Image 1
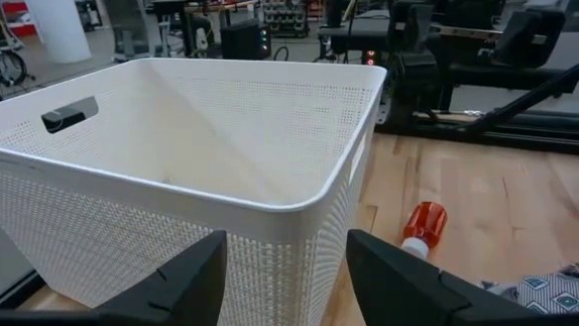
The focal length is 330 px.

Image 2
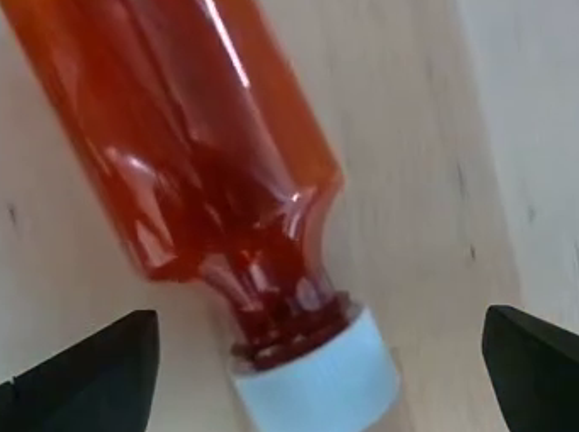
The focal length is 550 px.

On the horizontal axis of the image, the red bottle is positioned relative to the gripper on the left.
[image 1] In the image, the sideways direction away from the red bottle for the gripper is left.
